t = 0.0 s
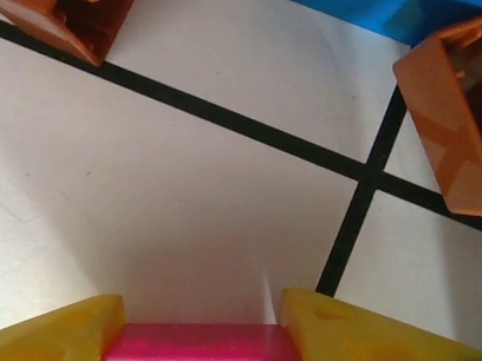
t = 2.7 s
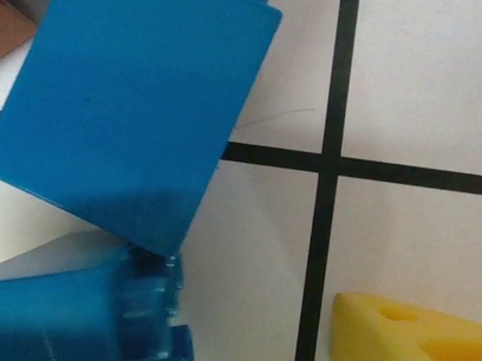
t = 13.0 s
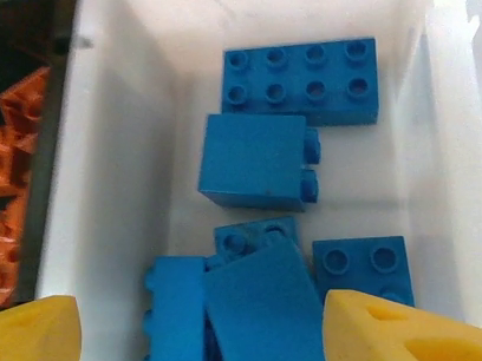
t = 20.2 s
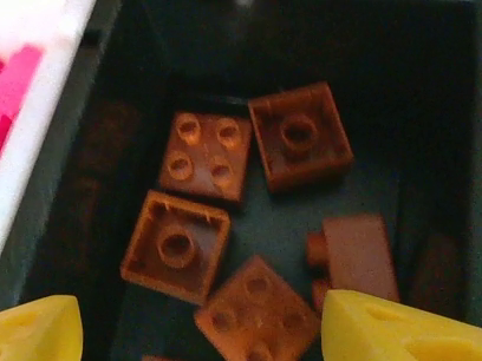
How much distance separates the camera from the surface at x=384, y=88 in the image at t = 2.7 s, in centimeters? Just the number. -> 9.7
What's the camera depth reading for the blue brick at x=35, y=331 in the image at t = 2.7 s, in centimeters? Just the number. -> 4.9
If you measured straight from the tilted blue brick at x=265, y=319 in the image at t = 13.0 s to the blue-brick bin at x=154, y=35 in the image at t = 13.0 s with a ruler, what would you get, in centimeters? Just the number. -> 12.1
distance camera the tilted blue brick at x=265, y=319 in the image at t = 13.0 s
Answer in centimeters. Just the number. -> 13.9
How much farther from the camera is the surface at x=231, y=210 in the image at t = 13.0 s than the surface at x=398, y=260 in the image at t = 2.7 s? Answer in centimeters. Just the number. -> 10.8
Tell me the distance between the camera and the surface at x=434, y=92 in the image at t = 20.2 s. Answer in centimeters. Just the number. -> 15.4
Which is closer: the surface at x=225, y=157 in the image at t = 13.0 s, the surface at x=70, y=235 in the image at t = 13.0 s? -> surface at x=70, y=235 in the image at t = 13.0 s
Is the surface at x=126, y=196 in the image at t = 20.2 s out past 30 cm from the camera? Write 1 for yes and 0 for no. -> 0
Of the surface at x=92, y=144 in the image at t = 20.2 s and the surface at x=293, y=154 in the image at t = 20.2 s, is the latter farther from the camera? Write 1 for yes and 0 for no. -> 1
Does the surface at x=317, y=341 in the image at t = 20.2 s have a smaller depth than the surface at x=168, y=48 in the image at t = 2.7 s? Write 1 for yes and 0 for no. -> 0
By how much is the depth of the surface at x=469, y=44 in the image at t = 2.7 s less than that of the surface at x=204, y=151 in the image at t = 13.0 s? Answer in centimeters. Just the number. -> 8.4
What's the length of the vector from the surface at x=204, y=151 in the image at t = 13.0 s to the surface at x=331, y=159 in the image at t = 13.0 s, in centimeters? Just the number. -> 5.7
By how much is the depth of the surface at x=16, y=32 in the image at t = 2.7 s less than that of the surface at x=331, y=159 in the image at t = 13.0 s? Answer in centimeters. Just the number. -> 12.0
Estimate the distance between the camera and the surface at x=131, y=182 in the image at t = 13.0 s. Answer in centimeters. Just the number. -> 17.3
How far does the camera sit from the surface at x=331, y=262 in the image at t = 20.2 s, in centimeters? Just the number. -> 15.5
